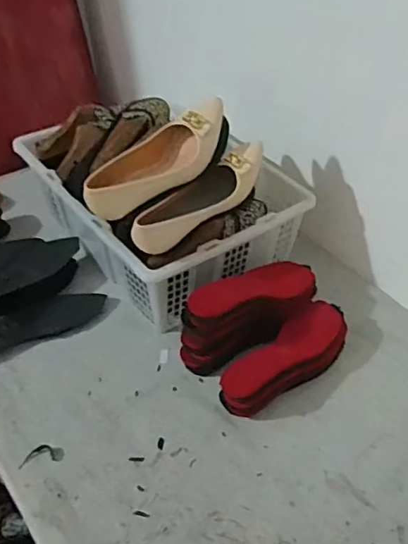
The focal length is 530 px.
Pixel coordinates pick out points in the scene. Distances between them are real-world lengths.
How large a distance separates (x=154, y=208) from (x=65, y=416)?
12.57 inches

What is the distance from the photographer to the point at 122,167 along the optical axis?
75.7 cm

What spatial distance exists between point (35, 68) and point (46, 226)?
49.0cm

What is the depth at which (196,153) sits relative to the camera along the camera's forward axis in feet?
2.576

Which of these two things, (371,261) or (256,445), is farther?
(371,261)

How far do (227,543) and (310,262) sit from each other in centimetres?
54.9

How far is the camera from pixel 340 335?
832mm

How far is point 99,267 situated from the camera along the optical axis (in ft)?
3.377

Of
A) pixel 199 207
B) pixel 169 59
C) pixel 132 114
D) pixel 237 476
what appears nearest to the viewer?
pixel 237 476

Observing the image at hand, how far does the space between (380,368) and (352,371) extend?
46 millimetres

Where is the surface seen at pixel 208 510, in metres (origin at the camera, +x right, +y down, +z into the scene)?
(0.007, 0.307, 0.673)

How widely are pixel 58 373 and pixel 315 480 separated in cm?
41.1

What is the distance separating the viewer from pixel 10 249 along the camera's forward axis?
3.392ft

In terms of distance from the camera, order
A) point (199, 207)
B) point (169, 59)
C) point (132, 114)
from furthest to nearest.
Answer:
point (169, 59), point (132, 114), point (199, 207)

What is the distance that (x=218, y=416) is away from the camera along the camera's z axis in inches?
30.36

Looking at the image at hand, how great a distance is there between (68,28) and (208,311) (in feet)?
3.156

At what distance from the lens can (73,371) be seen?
83.2 centimetres

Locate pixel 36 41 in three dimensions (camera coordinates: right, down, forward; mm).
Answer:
(-397, -549, 1333)

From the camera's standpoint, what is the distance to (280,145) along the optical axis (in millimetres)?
1170

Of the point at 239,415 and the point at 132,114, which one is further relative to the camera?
the point at 132,114

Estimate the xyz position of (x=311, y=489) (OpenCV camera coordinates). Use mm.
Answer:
(144, 291, 692)

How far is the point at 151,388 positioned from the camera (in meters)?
0.806

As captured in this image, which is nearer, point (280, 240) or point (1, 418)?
point (1, 418)
